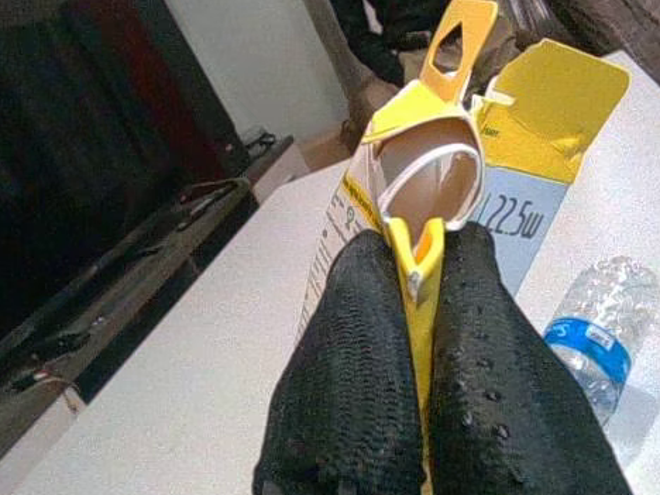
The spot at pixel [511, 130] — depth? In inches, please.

4.7 inches

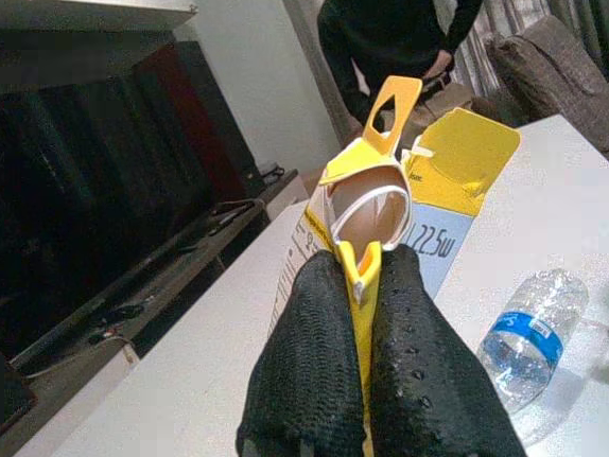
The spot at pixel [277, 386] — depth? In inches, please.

2.4 inches

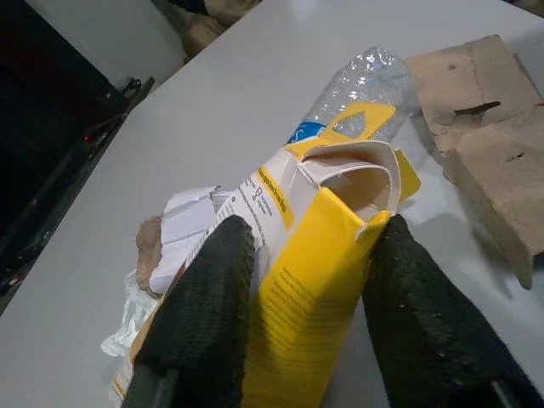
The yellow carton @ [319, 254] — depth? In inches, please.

3.3 inches

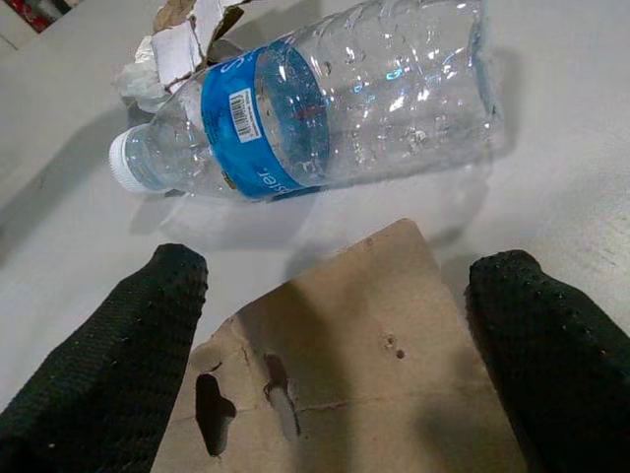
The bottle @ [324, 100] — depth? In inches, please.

5.2 inches

